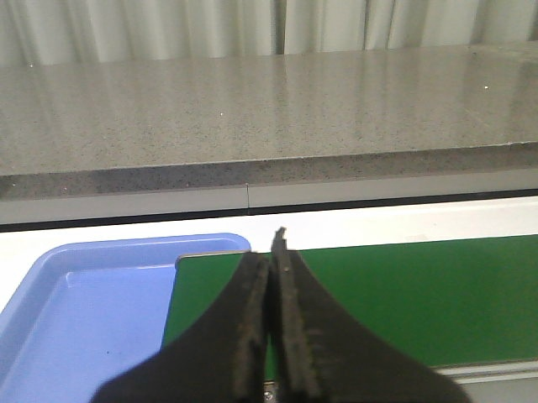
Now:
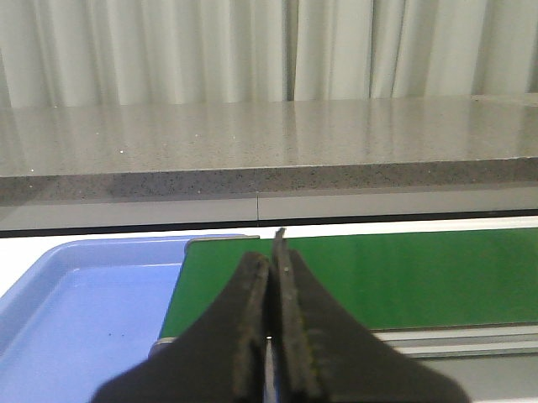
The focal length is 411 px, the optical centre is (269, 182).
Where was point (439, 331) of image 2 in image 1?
hidden
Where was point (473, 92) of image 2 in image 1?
[472, 41]
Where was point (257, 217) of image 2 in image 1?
[247, 205]
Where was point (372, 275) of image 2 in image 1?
[361, 300]
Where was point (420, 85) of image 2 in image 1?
[417, 34]
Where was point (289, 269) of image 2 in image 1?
on the gripper
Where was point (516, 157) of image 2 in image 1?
[510, 143]
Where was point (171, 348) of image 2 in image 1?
on the gripper
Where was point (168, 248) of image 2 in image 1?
[161, 251]
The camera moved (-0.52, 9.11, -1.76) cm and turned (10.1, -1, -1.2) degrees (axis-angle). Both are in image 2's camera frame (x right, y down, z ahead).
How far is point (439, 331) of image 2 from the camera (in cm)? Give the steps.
Match in image 1: hidden, so can't triangulate
Depth by eye ≈ 30.6 cm
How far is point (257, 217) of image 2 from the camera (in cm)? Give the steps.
Match in image 1: (247, 205)
Lens distortion: small
With the camera's turn undone = (247, 205) rotated by (-10.1, 1, 1.2) degrees = (252, 279)
Shift in y = 279 − 217 = 62 px
Pixels from centre = 279 − 182 = 97 px
Depth = (focal length × move down − pixels from centre × move ahead) ÷ shift = (411 × 9.11 − 97 × (-1.76)) ÷ 62 = (3744.21 − (-170.72)) ÷ 62 = 3914.93 ÷ 62 = 63.1 cm
